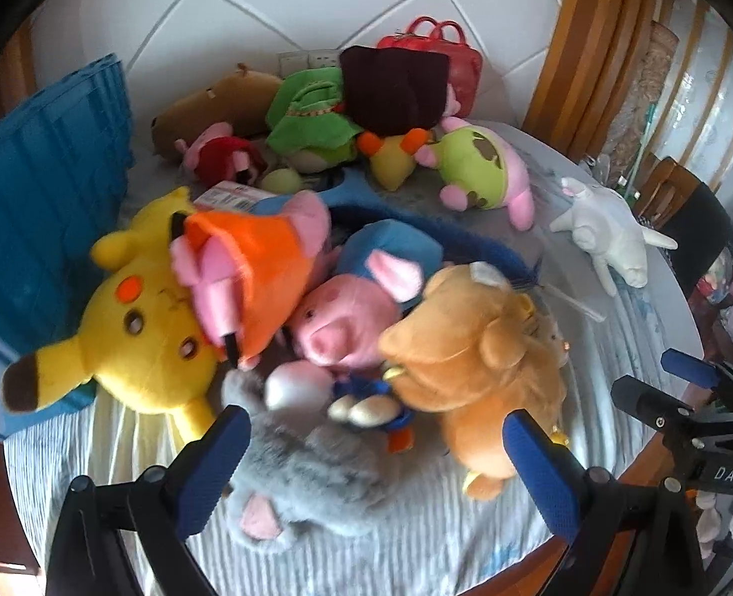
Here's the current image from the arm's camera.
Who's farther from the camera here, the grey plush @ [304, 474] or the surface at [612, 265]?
The surface at [612, 265]

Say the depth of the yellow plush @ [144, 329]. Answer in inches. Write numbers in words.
Seven inches

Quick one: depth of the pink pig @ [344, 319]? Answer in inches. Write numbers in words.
Ten inches

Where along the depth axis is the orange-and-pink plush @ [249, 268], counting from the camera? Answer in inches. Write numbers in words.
Eight inches

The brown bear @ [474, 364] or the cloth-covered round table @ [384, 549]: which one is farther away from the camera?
The cloth-covered round table

